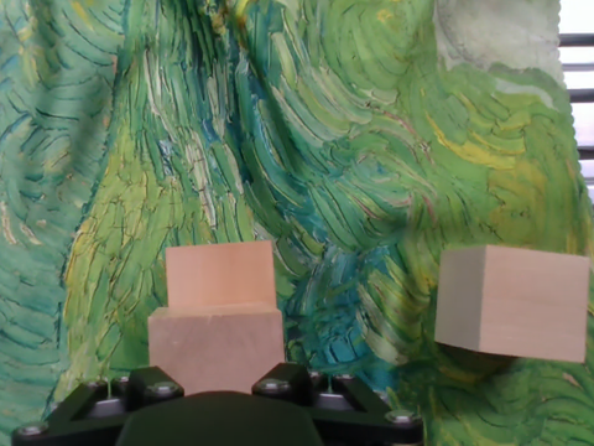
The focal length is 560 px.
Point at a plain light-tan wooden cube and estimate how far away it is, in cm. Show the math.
Position in the image: (514, 290)
Edges: (508, 354), (518, 248)
Size in the image = sqrt((518 - 508)**2 + (354 - 248)**2) = 106 px
Physical size ~ 5.8 cm
Depth = focal length * physical size / size in the image = 560 * 5.8 / 106 = 30.6 cm
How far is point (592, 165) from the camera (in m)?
0.38
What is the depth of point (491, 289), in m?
0.31
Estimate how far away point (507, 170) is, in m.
0.37
